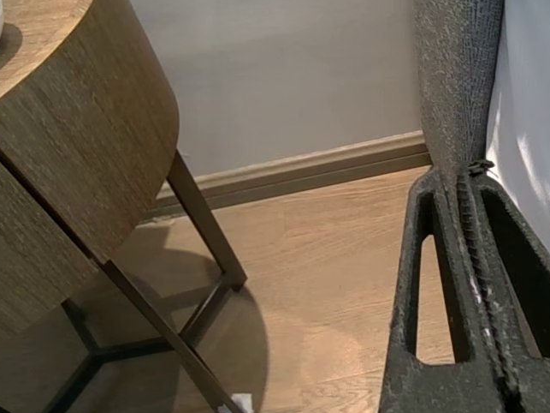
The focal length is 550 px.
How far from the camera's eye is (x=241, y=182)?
3.419 feet

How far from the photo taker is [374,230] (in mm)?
1003

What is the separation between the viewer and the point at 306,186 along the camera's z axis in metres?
1.058

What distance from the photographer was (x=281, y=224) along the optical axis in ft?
3.510

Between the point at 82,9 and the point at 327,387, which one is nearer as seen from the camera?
the point at 82,9

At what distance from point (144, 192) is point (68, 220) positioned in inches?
2.57

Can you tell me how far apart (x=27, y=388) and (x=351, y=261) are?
589mm

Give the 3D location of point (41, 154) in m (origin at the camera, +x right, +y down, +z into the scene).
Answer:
(-0.147, -0.034, 0.383)

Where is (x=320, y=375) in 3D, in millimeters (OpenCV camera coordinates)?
(75, 269, 886)

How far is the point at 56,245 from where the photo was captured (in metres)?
0.421

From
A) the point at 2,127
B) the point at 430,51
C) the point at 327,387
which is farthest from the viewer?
the point at 327,387

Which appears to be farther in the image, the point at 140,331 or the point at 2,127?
the point at 140,331

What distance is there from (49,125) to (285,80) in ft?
1.603

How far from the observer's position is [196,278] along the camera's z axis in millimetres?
1043

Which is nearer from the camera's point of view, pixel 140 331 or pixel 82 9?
pixel 82 9

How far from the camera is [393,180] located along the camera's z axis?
3.451ft

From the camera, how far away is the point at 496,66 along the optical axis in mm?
426

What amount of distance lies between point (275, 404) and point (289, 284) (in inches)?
7.99

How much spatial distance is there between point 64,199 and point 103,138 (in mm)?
49

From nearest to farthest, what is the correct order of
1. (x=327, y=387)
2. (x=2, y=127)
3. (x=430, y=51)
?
1. (x=2, y=127)
2. (x=430, y=51)
3. (x=327, y=387)

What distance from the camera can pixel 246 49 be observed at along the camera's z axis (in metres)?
0.777

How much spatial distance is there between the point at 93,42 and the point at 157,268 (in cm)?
74.3

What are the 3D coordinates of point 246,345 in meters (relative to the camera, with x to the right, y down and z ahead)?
(-0.042, 0.233, 0.957)
